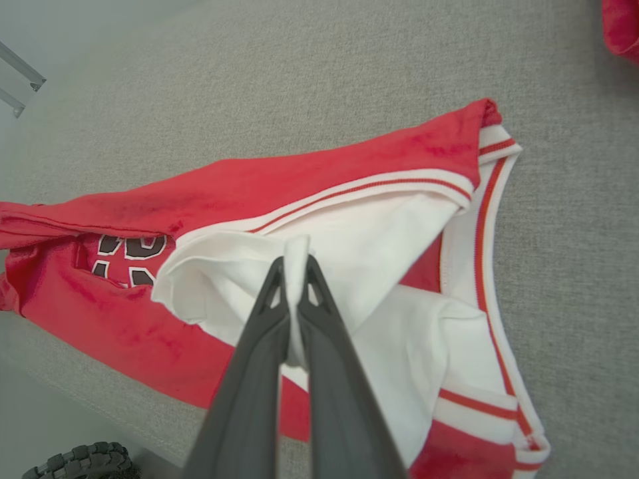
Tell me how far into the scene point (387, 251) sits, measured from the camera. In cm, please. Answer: 13.5 centimeters.
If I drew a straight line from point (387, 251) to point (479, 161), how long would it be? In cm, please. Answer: 7.3 centimeters.
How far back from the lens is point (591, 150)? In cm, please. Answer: 15.9 centimeters.
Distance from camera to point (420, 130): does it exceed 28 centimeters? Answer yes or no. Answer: No.
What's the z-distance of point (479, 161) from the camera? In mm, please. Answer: 167 millimeters.
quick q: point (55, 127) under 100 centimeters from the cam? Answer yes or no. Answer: Yes.
